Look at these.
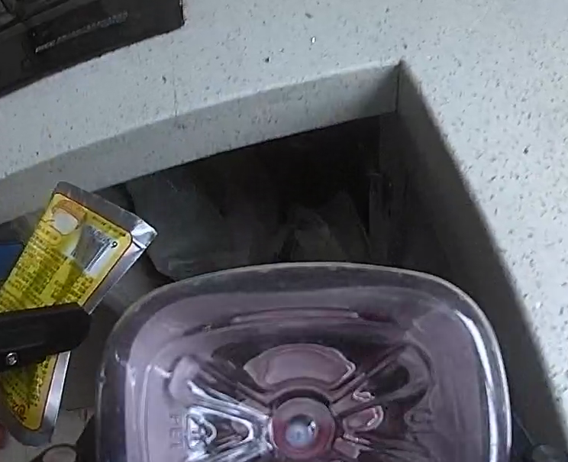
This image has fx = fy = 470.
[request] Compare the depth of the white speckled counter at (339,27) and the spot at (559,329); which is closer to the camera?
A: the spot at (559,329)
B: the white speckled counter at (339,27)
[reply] A
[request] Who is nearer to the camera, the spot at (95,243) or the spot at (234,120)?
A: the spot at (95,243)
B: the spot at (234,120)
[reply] A
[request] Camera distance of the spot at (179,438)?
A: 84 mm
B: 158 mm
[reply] A
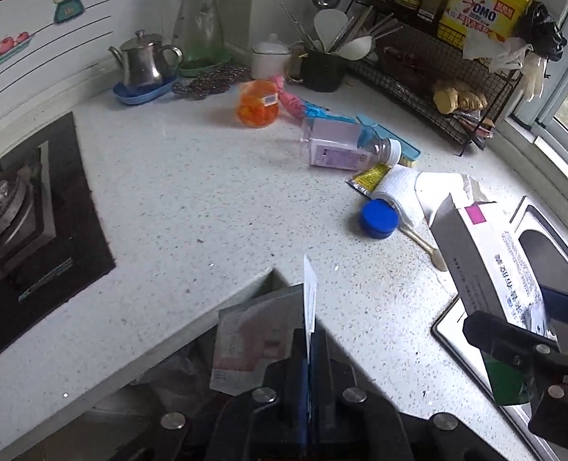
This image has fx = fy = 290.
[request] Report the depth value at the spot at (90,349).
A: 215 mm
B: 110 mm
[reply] A
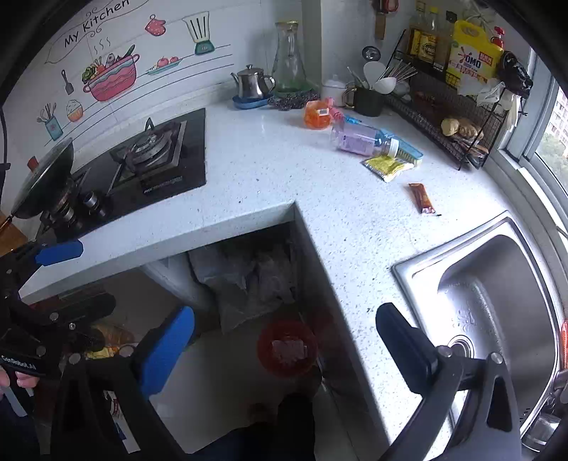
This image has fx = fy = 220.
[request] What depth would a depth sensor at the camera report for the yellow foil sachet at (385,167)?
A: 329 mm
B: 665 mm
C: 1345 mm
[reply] A
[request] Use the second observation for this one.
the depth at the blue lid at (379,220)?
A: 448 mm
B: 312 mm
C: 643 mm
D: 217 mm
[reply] B
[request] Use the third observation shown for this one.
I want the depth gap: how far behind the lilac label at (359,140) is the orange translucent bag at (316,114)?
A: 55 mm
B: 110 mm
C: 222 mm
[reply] A
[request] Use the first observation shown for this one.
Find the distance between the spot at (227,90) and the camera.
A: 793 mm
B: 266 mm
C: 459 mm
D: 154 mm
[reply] B
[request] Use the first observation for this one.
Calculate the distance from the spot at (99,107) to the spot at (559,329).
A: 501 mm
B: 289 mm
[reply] B
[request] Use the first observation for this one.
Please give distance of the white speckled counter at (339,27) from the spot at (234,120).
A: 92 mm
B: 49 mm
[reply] A
